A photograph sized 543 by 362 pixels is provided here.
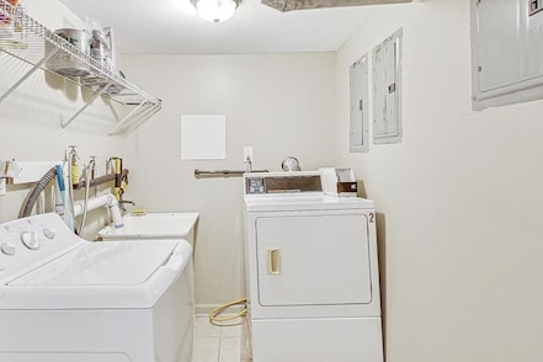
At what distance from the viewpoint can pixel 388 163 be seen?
232 cm

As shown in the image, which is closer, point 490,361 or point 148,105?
point 490,361

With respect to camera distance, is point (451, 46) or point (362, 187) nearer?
point (451, 46)

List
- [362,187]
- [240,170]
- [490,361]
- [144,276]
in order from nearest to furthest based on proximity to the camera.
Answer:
[144,276]
[490,361]
[362,187]
[240,170]

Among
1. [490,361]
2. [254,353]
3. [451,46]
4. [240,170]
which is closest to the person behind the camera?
[490,361]

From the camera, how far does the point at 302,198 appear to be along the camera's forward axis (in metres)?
2.85

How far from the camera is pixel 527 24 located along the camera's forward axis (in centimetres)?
123

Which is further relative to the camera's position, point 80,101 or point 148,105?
point 148,105

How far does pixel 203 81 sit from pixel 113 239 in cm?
157

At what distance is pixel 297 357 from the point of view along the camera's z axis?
7.49 ft

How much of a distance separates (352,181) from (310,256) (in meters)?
0.61

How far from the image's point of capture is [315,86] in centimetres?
348

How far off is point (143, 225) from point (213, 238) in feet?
2.47

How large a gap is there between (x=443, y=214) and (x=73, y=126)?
6.42 feet

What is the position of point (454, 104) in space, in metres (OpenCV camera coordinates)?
(0.67, -0.28, 1.63)

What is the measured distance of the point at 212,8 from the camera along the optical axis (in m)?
2.20

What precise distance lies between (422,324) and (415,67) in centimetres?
116

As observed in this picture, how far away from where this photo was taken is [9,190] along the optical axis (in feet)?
5.06

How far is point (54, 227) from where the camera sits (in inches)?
63.0

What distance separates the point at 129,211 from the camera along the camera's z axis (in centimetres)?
327

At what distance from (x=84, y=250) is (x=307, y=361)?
1.40 meters

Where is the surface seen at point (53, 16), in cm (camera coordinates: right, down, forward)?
(-115, -86, 205)

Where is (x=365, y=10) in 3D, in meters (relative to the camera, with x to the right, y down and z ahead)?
(0.55, -1.02, 2.57)
